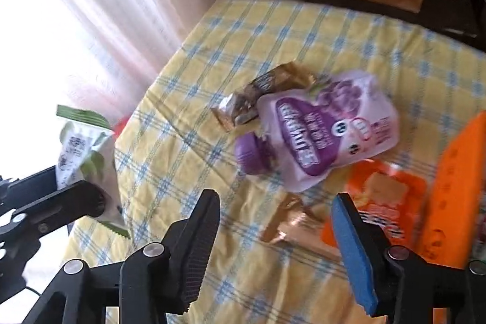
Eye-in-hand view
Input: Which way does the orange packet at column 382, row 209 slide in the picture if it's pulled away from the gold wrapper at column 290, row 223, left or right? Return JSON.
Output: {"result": "right"}
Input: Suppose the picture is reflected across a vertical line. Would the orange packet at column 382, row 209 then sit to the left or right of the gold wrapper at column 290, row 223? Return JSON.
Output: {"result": "left"}
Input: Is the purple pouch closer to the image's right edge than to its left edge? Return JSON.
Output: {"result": "yes"}
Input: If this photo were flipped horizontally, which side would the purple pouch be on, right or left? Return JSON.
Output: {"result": "left"}
